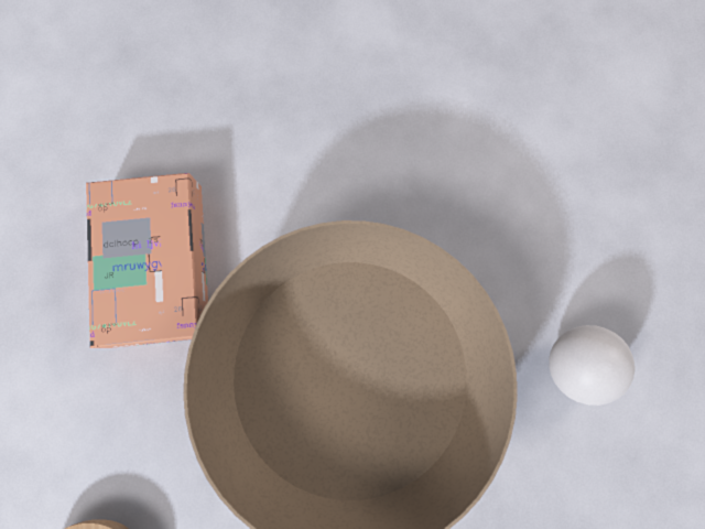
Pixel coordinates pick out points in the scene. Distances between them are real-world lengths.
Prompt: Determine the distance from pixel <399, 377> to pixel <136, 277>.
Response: about 5.7 inches

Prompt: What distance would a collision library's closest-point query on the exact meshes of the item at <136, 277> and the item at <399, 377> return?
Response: about 0.4 inches

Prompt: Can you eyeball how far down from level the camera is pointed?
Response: about 81 degrees

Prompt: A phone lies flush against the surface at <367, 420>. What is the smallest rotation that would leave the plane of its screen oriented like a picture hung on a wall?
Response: about 90 degrees

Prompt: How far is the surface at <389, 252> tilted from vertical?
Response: about 16 degrees

